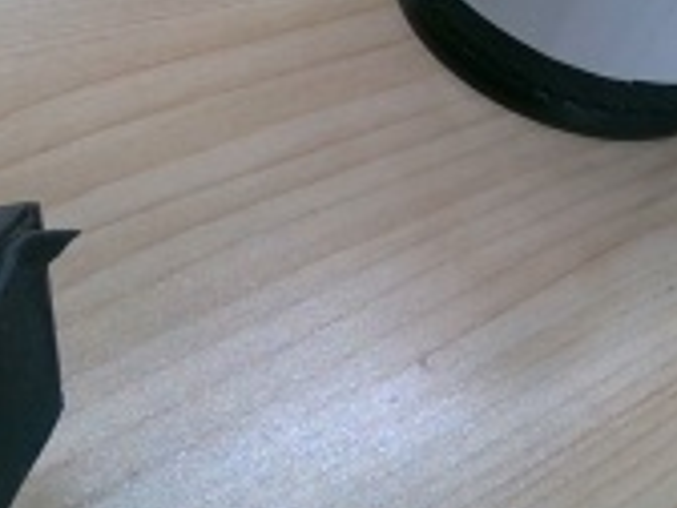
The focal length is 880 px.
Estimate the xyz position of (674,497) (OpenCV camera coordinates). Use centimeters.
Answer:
(5.3, 3.8, 13.7)

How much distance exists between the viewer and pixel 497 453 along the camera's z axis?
0.135 m

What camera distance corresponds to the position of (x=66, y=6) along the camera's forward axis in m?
0.174

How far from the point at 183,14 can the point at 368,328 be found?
0.080m

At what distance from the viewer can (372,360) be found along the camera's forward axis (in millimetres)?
140

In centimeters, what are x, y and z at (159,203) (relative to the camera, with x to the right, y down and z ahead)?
(-3.1, -0.9, 15.0)

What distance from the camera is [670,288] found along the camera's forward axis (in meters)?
0.163

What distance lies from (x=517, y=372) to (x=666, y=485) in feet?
0.095

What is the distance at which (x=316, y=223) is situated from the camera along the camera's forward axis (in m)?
0.155

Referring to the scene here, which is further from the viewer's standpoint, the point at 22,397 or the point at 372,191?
the point at 372,191

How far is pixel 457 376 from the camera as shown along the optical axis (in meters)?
0.142

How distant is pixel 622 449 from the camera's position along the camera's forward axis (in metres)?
0.140

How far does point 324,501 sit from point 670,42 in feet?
0.348

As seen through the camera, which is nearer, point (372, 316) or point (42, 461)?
point (42, 461)

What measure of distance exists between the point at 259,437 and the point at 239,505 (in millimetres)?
11

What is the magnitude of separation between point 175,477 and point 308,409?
2.3 cm

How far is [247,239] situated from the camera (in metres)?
0.150

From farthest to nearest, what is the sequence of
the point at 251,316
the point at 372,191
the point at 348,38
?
the point at 348,38 > the point at 372,191 > the point at 251,316

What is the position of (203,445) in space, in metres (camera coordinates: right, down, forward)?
(-0.020, 0.028, 0.126)

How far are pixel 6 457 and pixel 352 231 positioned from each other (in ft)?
0.264

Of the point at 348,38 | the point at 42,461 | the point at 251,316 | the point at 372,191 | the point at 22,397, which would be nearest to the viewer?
the point at 22,397

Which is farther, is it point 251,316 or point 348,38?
point 348,38

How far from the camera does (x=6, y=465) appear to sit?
0.287 feet
